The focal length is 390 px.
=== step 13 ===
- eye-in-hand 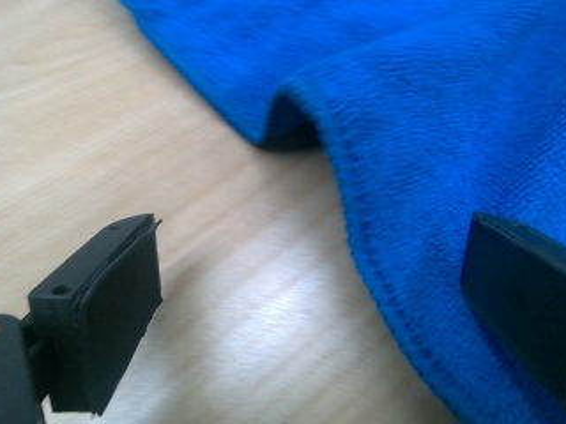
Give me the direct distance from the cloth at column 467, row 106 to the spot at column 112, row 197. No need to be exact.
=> 4 inches
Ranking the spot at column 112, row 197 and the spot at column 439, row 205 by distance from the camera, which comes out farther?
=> The spot at column 112, row 197
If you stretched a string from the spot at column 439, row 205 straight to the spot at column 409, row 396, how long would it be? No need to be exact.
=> 2 inches
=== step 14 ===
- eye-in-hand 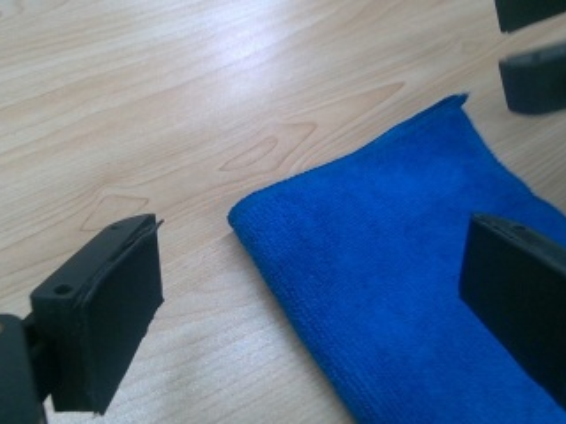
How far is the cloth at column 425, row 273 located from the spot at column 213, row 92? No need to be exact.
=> 6 inches
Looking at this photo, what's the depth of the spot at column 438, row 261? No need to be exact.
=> 7 inches
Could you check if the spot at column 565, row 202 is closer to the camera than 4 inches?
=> No
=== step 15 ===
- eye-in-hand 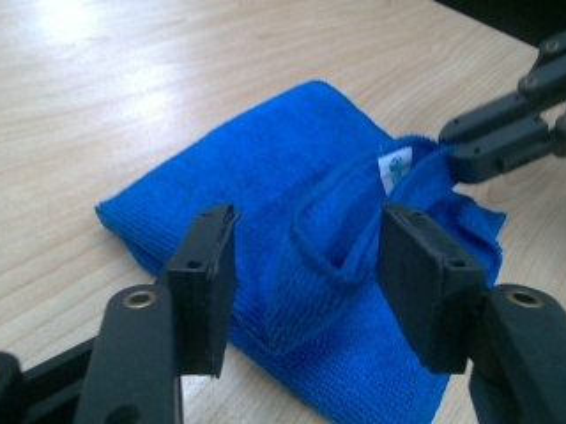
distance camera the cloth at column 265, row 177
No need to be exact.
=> 7 inches
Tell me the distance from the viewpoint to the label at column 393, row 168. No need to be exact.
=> 7 inches
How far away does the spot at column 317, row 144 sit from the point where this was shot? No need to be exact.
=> 8 inches
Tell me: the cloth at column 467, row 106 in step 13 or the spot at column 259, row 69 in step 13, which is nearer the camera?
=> The cloth at column 467, row 106 in step 13
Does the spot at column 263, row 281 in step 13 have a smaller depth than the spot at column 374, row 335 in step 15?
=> Yes
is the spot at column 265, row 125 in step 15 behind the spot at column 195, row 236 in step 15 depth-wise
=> Yes
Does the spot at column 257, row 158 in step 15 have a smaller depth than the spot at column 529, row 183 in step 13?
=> No
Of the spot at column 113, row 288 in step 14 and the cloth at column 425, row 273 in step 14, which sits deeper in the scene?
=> The cloth at column 425, row 273 in step 14
